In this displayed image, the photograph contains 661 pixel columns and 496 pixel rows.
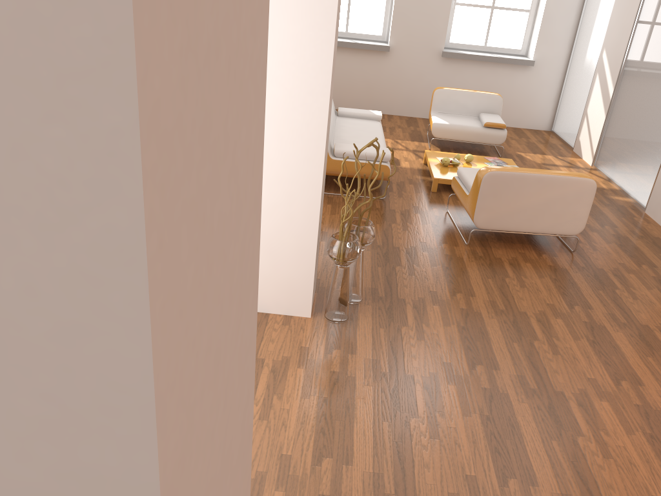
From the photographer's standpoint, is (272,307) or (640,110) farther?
(640,110)

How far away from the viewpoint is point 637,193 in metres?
5.99

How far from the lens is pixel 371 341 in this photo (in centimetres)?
331

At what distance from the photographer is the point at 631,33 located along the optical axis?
648 centimetres

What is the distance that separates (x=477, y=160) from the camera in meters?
6.38

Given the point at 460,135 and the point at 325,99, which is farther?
the point at 460,135

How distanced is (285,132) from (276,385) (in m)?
1.30

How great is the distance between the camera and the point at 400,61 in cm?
848

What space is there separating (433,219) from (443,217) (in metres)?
0.13

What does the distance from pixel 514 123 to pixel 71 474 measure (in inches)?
357

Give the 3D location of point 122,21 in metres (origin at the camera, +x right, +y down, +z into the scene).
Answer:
(-0.12, -0.13, 0.33)

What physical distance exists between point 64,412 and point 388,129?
25.5ft

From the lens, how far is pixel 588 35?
7.74 metres

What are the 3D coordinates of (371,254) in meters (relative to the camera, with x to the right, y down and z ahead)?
(0.31, 0.05, 4.34)

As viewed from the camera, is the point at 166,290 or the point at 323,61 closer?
the point at 166,290

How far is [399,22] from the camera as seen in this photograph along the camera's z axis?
8257mm

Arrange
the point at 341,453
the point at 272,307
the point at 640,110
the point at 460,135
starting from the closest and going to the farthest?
1. the point at 341,453
2. the point at 272,307
3. the point at 640,110
4. the point at 460,135

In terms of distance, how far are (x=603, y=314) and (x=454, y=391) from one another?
1.49 metres

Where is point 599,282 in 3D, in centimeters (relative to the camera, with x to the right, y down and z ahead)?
(200, 26, 425)

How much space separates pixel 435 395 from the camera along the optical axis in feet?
9.59

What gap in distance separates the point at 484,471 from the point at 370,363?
0.84 metres

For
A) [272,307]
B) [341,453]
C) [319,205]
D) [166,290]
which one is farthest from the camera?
[272,307]

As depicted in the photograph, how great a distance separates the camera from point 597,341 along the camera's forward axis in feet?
11.5
